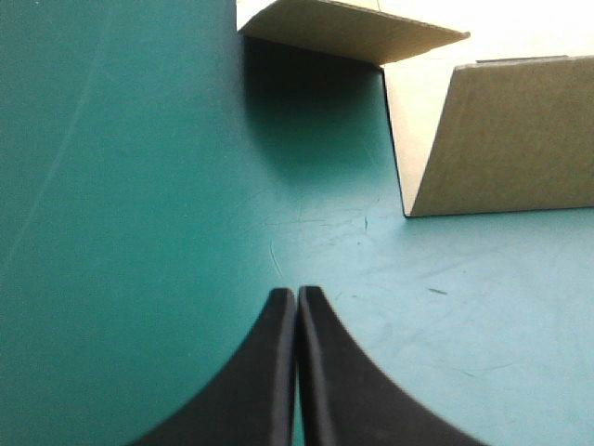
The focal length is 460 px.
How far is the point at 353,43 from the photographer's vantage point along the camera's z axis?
22.6cm

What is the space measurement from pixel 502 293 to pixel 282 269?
95 millimetres

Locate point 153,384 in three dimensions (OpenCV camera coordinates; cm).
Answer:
(-5.5, 7.2, 18.1)

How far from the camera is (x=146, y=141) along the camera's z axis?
0.23 meters

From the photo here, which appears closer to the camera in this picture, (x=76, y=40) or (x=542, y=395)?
(x=542, y=395)

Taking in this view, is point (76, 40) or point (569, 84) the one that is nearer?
point (569, 84)

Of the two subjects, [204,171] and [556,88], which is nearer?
[556,88]

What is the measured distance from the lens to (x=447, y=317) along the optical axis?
19.4 cm

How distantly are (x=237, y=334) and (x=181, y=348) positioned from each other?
0.02 metres

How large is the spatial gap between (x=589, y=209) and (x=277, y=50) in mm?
174

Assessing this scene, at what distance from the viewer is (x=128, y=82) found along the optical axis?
244 millimetres

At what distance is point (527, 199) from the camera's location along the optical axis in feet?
0.69

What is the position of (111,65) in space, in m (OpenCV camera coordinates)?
(-0.098, -0.072, 0.249)

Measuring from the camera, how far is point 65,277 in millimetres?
199

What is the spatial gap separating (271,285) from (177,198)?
0.200 feet

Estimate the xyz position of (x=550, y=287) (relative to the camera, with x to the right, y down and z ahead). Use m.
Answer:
(0.111, 0.038, 0.200)

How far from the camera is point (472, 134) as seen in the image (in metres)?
0.18

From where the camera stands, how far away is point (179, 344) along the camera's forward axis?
0.19 metres

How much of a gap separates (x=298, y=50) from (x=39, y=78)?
13.8 cm

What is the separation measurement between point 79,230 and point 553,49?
263 mm

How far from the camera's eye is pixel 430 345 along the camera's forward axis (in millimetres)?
189
